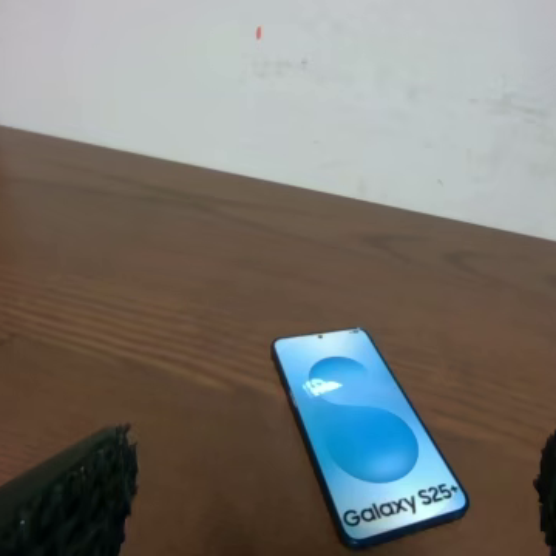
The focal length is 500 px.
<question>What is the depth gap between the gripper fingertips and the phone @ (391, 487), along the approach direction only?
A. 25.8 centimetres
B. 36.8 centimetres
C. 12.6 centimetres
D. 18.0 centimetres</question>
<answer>C</answer>
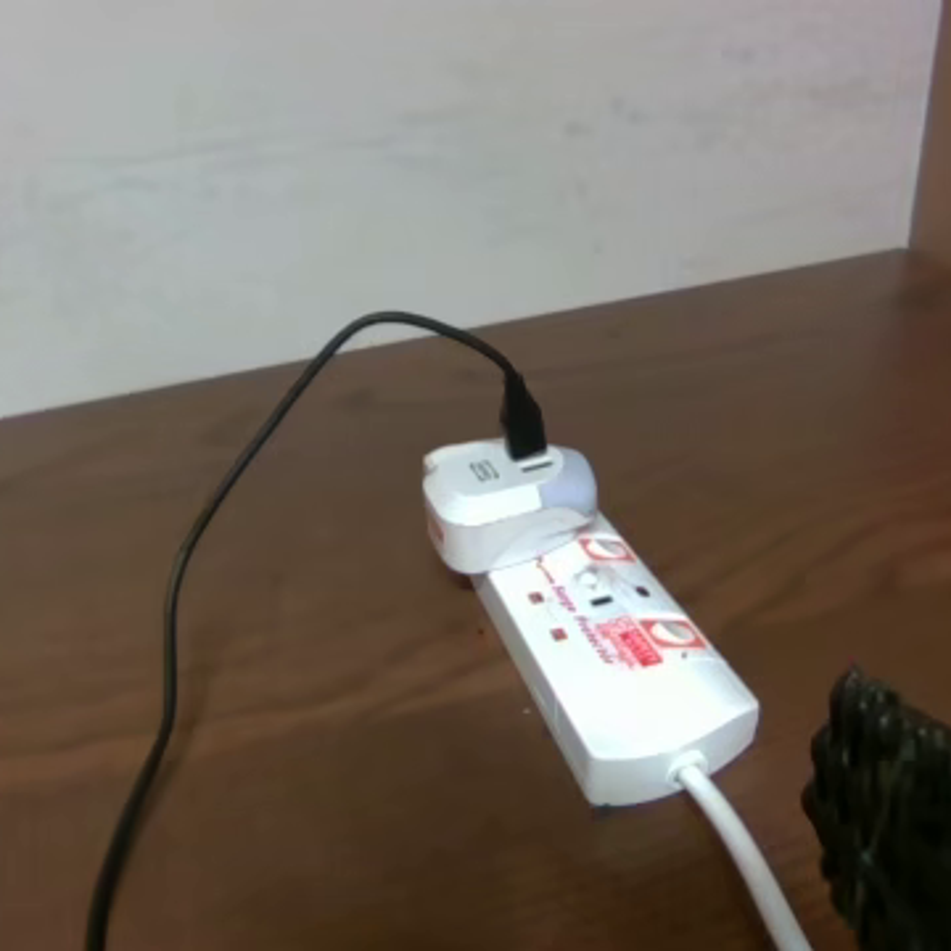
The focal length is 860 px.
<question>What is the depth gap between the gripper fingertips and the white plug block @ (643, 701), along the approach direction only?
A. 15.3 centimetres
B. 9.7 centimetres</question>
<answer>A</answer>
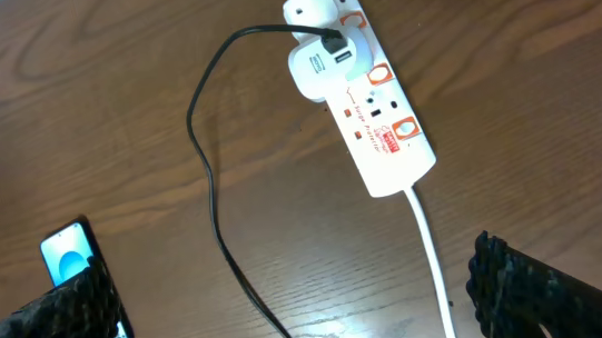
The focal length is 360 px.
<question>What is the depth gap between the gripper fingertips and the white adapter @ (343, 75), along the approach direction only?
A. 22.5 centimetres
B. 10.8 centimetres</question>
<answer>A</answer>
